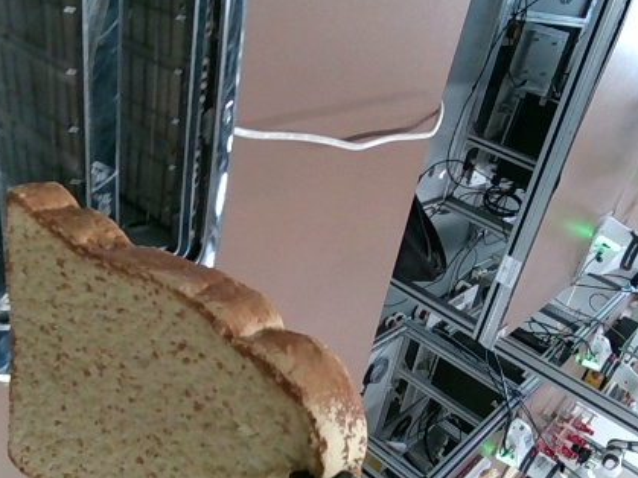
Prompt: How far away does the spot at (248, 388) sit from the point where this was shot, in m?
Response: 0.152 m

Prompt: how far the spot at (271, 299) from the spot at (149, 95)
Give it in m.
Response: 0.429 m

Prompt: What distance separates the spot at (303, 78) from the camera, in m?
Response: 0.593 m

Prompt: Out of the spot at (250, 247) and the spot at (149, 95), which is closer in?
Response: the spot at (149, 95)

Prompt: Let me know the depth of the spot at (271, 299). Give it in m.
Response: 0.708 m

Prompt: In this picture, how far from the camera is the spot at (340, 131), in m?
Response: 0.668 m

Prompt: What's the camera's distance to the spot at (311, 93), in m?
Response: 0.609 m

